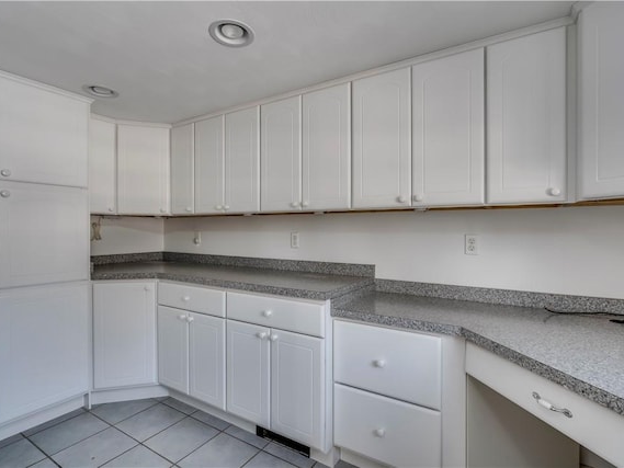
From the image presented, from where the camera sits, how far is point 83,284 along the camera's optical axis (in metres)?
2.10

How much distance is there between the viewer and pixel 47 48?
5.09 ft

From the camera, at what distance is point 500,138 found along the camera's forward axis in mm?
1325

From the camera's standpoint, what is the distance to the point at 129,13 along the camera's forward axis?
128 centimetres

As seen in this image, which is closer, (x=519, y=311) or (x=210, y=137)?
(x=519, y=311)

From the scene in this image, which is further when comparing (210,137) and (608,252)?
(210,137)

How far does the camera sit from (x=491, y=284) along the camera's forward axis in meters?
1.59

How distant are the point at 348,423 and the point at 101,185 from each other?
94.2 inches

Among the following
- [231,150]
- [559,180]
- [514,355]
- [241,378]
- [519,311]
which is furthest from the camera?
[231,150]

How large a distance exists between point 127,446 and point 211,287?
0.96 m

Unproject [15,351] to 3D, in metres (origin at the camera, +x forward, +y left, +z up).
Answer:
(1.83, 1.68, -0.67)

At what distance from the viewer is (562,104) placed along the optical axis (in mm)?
1199

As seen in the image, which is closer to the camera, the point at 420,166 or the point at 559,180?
the point at 559,180

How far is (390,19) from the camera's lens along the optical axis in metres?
1.27

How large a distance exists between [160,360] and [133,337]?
0.25 m

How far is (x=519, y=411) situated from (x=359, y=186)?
4.20 feet

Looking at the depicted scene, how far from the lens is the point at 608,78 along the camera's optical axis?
1.01m

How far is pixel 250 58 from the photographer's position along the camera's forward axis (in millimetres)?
1594

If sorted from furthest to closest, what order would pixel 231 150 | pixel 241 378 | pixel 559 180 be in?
pixel 231 150
pixel 241 378
pixel 559 180

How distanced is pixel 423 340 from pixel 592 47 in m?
1.27

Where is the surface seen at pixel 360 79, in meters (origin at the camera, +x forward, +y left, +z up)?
(1.69, -0.27, 0.86)

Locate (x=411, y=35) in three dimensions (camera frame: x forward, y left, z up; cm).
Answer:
(137, -45, 90)

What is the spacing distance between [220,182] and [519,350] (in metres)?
2.03
